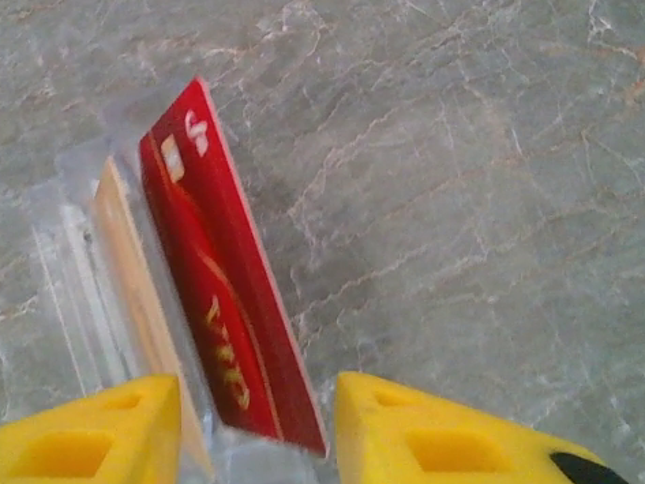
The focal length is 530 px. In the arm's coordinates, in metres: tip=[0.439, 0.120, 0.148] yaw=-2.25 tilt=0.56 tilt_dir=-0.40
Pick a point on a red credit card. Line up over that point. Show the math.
Red credit card: at (227, 286)
Spot straight below the gripper: (273, 368)
Offset right in the image ≈ -0.013 m
Offset up in the image ≈ 0.016 m
Image right, in the arm's axes = (cos(yaw), sin(yaw)) = (cos(-2.25), sin(-2.25)) = (-0.628, -0.778)
Image up, in the arm's axes = (-sin(yaw), cos(yaw)) = (0.778, -0.628)
Move = offset right * image right + offset up * image up = -0.013 * (-0.628, -0.778) + 0.016 * (0.778, -0.628) = (0.021, 0.000) m
Target = tip + move = (0.439, 0.120) + (0.021, 0.000) = (0.460, 0.120) m
Distance to move = sqrt(0.021^2 + 0.000^2) = 0.021 m
Lined up already (within 0.02 m)? 0.021 >= 0.02, so no
